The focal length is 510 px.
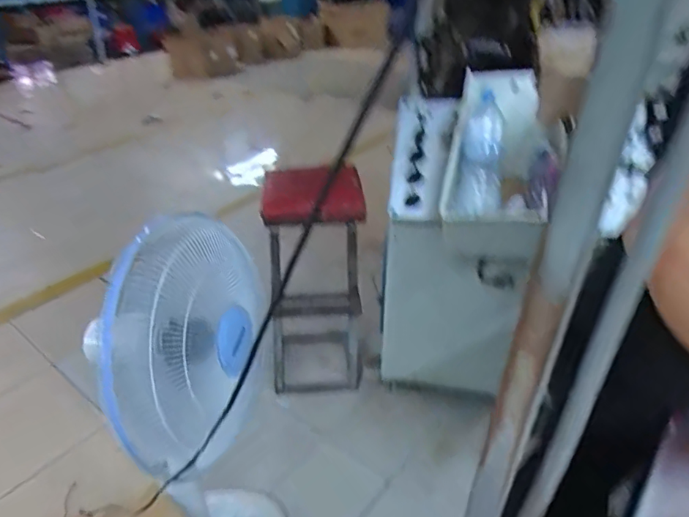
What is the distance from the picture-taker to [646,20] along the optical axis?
0.274 m

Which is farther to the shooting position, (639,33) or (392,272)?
(392,272)

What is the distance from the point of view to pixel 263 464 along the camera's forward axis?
5.160 feet

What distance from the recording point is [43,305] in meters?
2.140

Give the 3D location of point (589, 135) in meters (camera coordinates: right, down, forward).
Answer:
(0.143, -0.072, 0.309)

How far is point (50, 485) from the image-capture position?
4.674 feet

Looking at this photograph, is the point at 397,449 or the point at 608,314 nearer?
the point at 608,314

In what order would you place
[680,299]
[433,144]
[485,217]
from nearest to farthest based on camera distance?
1. [680,299]
2. [485,217]
3. [433,144]

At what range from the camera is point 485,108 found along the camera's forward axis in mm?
1183

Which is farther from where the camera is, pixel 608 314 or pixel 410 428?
pixel 410 428

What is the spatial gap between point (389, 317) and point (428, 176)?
50.8 cm

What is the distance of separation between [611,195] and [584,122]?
5.1 centimetres

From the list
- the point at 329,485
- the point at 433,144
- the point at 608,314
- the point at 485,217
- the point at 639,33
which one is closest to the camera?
the point at 639,33

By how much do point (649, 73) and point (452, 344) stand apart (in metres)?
1.369

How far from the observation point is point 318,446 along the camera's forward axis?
5.390 ft

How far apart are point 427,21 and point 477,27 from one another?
30.5 centimetres

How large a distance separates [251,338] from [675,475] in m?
0.620

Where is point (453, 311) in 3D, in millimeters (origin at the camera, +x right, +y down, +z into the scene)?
(324, 159, 1548)

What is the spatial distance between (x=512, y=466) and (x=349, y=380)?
133.0cm

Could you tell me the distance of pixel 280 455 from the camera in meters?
1.610

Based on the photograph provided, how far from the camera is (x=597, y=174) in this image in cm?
31.9

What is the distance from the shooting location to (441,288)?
1.527 metres

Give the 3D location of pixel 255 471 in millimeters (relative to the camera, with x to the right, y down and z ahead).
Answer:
(-277, 657, 1554)
